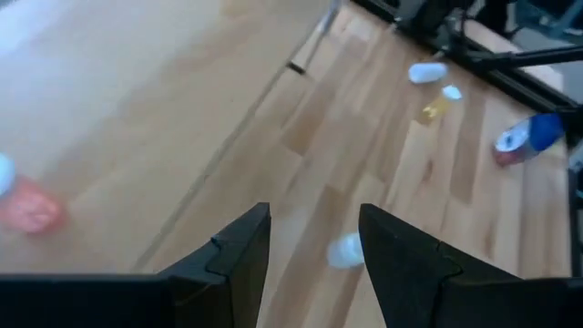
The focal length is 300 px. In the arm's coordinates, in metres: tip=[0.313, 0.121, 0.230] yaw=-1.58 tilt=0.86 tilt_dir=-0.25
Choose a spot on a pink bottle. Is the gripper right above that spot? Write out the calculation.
Pink bottle: pixel (27, 207)
Where the gripper would land: (242, 284)
Gap right in the image ≈ -0.141 m
Gap up in the image ≈ 0.022 m
Image right, in the arm's axes = (cos(yaw), sin(yaw)) = (cos(-1.58), sin(-1.58)) = (-0.009, -1.000)
Image up, in the arm's axes = (-sin(yaw), cos(yaw)) = (1.000, -0.009)
Move = gap right · image right + gap up · image up = -0.141 · (-0.009, -1.000) + 0.022 · (1.000, -0.009) = (0.023, 0.141) m
Target = tip + move = (0.313, 0.121) + (0.023, 0.141) = (0.336, 0.262) m
Distance to move = √(0.023² + 0.141²) = 0.143 m
Lined up (within 0.02 m)? 0.143 ≥ 0.02, so no
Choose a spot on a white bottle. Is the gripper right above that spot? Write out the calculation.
White bottle: pixel (346, 251)
Where the gripper would land: (242, 284)
Gap right in the image ≈ 0.104 m
Gap up in the image ≈ 0.032 m
Image right, in the arm's axes = (cos(yaw), sin(yaw)) = (cos(-1.58), sin(-1.58)) = (-0.009, -1.000)
Image up, in the arm's axes = (-sin(yaw), cos(yaw)) = (1.000, -0.009)
Move = gap right · image right + gap up · image up = 0.104 · (-0.009, -1.000) + 0.032 · (1.000, -0.009) = (0.031, -0.104) m
Target = tip + move = (0.313, 0.121) + (0.031, -0.104) = (0.344, 0.017) m
Distance to move = √(0.031² + (-0.104)²) = 0.109 m
Lined up (within 0.02 m)? 0.109 ≥ 0.02, so no
